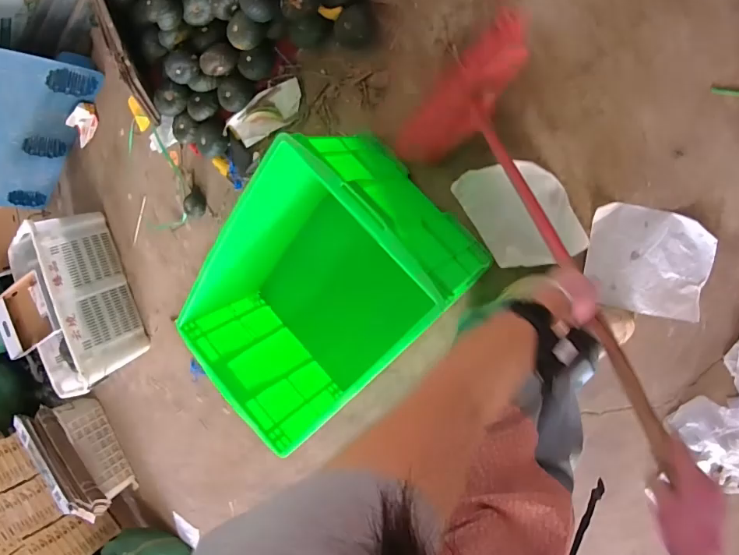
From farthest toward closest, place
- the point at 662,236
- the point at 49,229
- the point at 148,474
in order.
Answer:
the point at 148,474, the point at 49,229, the point at 662,236

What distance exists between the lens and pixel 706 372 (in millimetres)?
791

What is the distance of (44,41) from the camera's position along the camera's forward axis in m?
1.433

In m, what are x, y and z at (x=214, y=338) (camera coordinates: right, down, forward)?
(-0.383, 0.150, 1.131)

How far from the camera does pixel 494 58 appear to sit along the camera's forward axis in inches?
31.52

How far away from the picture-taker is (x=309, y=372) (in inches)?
48.65

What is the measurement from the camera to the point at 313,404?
1.162 meters

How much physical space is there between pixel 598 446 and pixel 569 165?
65.2 cm

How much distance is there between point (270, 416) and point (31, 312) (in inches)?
46.33

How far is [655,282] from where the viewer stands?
0.796m

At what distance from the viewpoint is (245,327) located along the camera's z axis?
122.1 centimetres

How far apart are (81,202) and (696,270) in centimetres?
209.9

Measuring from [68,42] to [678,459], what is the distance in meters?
2.169

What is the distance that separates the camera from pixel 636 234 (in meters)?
0.801

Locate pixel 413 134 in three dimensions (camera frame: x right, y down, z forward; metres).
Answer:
(0.090, -0.298, 0.966)

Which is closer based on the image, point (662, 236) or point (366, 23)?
point (662, 236)

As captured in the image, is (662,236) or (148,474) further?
(148,474)

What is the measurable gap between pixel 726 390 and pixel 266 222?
102.8 cm

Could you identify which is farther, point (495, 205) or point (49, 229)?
point (49, 229)

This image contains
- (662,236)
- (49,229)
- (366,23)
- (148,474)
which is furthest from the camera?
(148,474)

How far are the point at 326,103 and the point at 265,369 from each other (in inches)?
25.91

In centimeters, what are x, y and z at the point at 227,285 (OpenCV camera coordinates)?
(-33.6, 1.9, 109.7)

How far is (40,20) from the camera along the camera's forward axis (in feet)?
4.209
